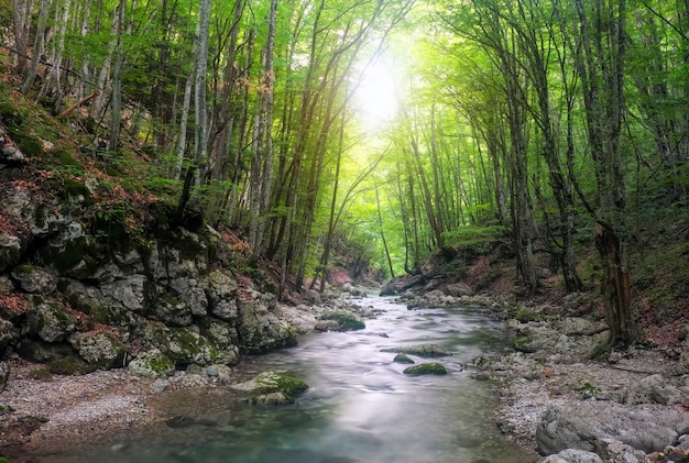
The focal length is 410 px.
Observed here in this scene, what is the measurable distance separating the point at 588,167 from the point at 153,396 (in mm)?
10481

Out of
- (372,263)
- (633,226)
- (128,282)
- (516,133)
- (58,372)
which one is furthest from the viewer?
(372,263)

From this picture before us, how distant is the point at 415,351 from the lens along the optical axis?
1110 centimetres

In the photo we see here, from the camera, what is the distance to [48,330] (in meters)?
5.97

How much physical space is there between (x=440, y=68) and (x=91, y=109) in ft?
45.1

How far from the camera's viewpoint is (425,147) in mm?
30891

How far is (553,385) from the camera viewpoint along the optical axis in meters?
7.05

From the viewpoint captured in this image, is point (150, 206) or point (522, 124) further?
point (522, 124)

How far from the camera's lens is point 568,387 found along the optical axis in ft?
22.1

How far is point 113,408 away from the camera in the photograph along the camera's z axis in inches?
217

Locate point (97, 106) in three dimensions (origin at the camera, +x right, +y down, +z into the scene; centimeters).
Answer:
(-710, -360, 1184)

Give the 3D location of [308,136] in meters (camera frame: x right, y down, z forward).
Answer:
(-1.51, -3.99, 17.36)

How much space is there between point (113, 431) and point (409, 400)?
4.62 meters

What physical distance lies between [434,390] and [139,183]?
7.37 m

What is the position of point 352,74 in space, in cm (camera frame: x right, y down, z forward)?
(37, -705, 1847)

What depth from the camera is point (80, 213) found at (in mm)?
7109

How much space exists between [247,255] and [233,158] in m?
7.49

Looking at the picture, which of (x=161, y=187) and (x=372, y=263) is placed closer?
(x=161, y=187)

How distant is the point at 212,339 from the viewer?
28.2ft

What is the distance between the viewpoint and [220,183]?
34.2ft

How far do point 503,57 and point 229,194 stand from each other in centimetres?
1047

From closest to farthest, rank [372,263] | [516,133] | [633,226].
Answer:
1. [633,226]
2. [516,133]
3. [372,263]

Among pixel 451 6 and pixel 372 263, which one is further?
pixel 372 263
